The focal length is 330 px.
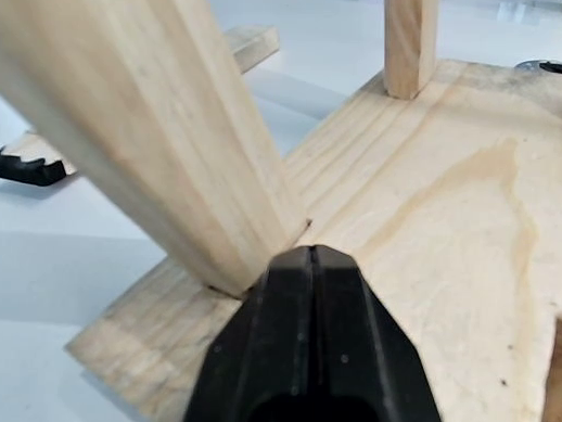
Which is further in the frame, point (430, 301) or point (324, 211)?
point (324, 211)

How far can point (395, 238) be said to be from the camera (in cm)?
10.7

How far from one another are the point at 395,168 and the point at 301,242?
0.189 ft

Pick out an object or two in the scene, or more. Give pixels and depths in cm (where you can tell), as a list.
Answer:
- slanted leg (135,109)
- seat board (460,217): 11.1 cm

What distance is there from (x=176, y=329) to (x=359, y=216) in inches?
2.74

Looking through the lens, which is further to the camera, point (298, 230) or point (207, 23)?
point (298, 230)

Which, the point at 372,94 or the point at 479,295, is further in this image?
the point at 372,94

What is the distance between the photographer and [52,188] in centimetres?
18.4

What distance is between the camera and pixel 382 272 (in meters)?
0.096

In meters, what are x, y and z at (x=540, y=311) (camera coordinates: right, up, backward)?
(0.070, -0.027, -0.082)

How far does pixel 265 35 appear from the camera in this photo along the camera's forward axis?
1.053ft

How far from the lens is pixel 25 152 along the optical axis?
19.1cm

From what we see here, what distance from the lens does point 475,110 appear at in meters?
0.166

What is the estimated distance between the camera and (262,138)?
0.296 ft

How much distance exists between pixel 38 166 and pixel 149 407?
5.93 inches

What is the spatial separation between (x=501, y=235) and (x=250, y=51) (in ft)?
0.872

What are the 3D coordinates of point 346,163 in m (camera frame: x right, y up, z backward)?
(0.028, 0.020, -0.140)

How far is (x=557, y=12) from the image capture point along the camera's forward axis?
39.0cm
